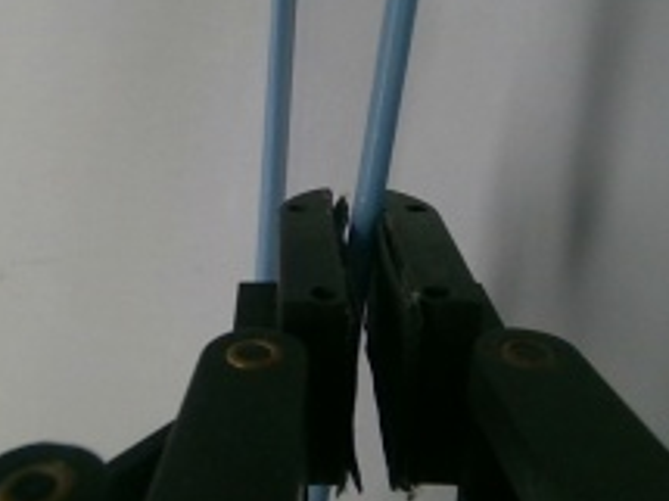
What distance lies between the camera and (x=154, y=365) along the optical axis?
197 millimetres

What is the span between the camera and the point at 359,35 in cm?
15.4

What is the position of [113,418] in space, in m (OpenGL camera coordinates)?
(-0.069, -0.052, -0.209)

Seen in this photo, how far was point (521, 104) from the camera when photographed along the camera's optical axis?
0.129m

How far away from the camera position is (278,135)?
0.166 m

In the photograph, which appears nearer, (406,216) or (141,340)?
(406,216)

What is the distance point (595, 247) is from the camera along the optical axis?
4.73 inches

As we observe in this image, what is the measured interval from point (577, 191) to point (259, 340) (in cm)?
7.4

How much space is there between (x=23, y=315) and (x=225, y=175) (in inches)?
4.74

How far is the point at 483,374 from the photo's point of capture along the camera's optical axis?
0.069 m

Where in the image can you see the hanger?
(396,23)

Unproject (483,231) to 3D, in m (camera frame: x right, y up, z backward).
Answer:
(0.029, 0.004, -0.133)

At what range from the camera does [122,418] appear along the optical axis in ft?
0.675

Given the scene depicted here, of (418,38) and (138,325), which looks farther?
(138,325)

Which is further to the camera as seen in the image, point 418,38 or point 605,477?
point 418,38

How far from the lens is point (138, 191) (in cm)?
20.6

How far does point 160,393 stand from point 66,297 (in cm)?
6.0

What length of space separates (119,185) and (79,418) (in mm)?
78
